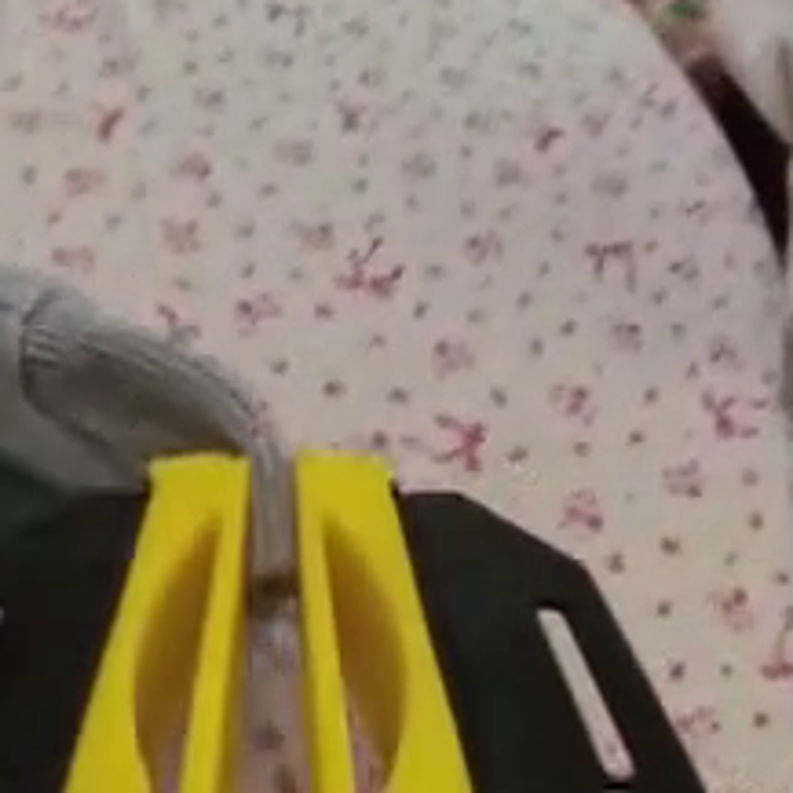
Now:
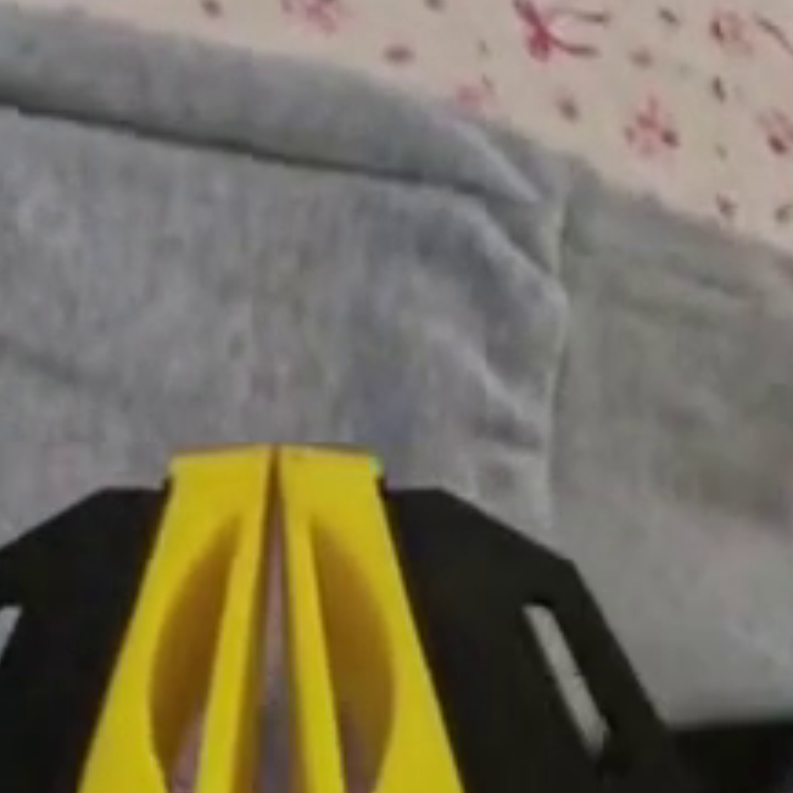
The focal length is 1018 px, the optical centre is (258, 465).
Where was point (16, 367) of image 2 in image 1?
out of view
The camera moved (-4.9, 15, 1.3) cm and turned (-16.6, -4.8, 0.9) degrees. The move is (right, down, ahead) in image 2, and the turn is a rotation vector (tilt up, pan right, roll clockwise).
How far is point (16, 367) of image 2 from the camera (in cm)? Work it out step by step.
In image 1: out of view, so can't triangulate
Depth ≈ 25.0 cm
